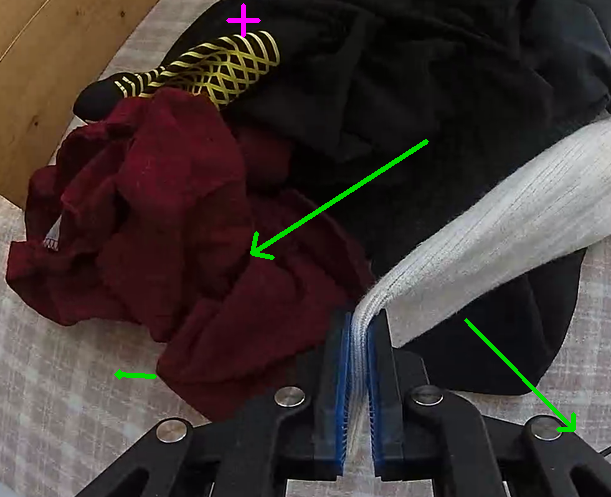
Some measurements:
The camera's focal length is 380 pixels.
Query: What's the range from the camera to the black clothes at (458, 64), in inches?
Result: 8.8 inches
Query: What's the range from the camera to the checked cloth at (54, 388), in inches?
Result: 9.8 inches
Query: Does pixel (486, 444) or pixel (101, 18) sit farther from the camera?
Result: pixel (101, 18)
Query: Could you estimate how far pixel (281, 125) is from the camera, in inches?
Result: 8.8 inches
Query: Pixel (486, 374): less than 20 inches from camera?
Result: yes
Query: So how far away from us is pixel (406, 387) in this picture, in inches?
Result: 3.2 inches
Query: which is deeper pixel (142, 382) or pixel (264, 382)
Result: pixel (142, 382)
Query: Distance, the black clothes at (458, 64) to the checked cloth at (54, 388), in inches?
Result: 15.5 inches
